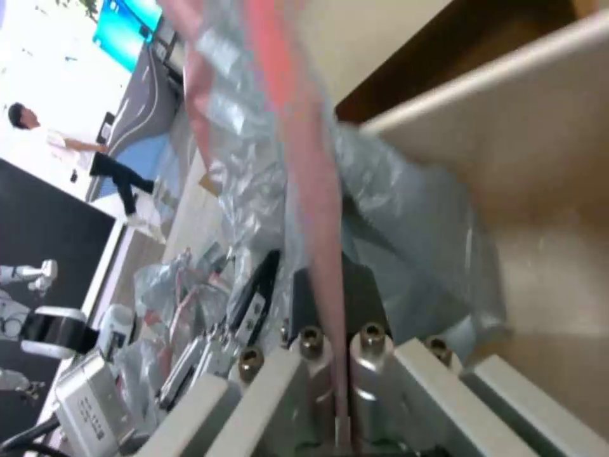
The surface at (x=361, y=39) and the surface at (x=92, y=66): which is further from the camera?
The surface at (x=92, y=66).
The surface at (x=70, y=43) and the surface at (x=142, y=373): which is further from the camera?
The surface at (x=70, y=43).
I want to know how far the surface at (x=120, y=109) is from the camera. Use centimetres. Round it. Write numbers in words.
Four hundred eighty-seven centimetres.
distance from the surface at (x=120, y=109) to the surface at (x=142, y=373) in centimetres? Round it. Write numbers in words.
Five hundred one centimetres.
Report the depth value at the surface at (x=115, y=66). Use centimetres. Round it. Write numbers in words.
Four hundred eighty-eight centimetres.
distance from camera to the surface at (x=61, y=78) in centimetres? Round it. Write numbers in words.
Four hundred fifty-eight centimetres.
